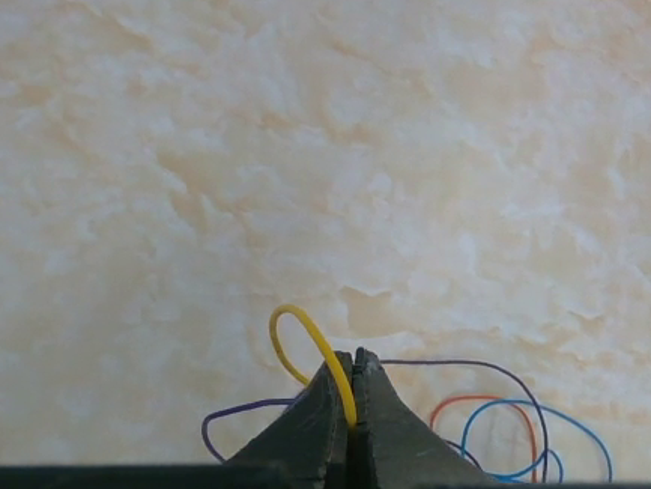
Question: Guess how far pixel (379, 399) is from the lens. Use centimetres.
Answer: 10.6

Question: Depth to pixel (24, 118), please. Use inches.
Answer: 12.3

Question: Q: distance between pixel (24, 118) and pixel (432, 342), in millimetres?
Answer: 248

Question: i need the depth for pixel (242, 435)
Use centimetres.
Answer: 28.9

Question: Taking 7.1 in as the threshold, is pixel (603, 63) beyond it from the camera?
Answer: yes

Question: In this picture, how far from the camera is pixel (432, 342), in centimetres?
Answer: 33.2

